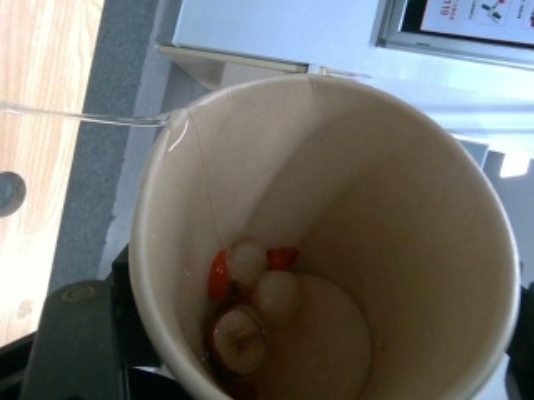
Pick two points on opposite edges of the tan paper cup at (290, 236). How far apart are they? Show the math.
Real span ≈ 7.5 cm
Edge pixels: (132, 236), (511, 236)
Span in pixels = 511 - 132 = 379 px
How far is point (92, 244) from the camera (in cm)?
151.9
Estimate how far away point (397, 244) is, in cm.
11.2
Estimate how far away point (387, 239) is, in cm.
11.7
